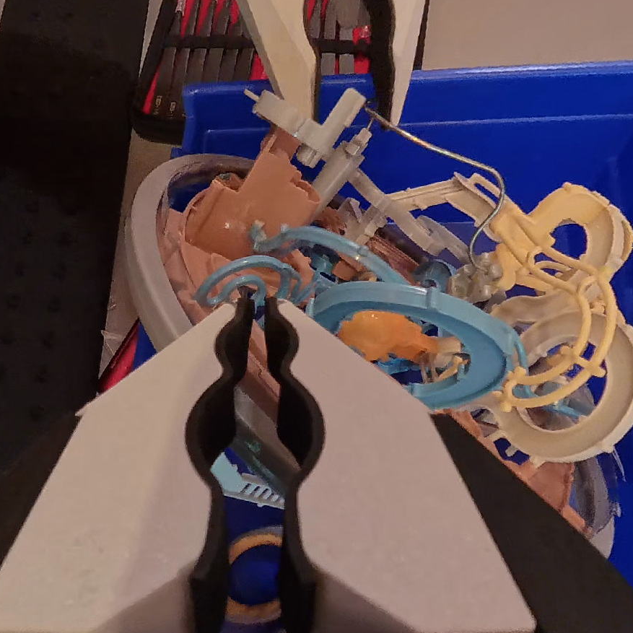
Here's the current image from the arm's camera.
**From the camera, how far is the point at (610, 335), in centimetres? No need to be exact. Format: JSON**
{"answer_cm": 18}

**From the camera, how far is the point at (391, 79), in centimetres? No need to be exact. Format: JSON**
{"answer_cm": 22}

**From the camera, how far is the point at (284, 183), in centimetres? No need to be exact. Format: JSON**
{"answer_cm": 19}

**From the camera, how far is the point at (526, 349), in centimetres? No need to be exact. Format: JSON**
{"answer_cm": 20}

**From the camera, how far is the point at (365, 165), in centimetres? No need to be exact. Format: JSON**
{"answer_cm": 30}

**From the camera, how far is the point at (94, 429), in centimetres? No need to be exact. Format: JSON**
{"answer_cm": 9}

